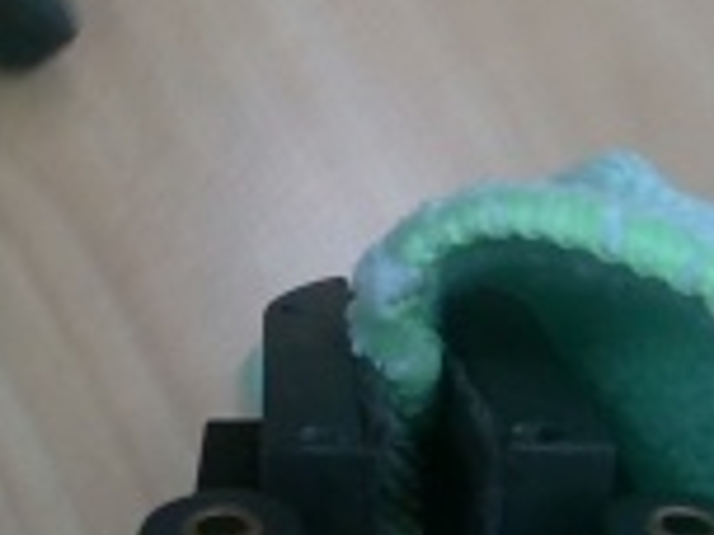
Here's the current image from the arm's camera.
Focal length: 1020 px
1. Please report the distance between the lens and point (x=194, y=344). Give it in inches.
6.7 inches
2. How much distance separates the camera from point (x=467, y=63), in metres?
0.198 metres
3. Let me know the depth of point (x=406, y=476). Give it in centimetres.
9.0 centimetres
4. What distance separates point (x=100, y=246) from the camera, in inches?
7.0 inches
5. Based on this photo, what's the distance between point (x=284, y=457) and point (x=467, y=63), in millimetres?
139 millimetres
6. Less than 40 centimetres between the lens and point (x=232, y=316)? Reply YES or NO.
YES
